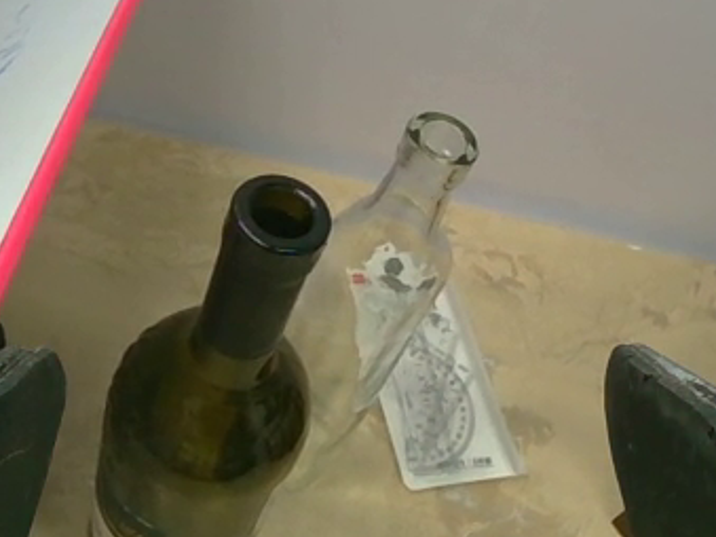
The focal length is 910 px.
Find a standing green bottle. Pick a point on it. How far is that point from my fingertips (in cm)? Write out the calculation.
Where the fingertips would meet: at (329, 367), depth ≈ 14.8 cm
Standing green bottle: at (197, 438), depth ≈ 31.0 cm
Ahead = object depth - fingertip depth = 31.0 - 14.8 = 16.2 cm
Right of the fingertips ≈ -5.4 cm
Down from the fingertips ≈ 5.2 cm
Straight-line distance = √(ahead² + right² + down²) = √(16.2² + (-5.4)² + 5.2²) = 17.9 cm
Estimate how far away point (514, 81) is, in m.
0.618
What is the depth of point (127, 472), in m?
0.323
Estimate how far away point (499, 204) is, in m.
0.714
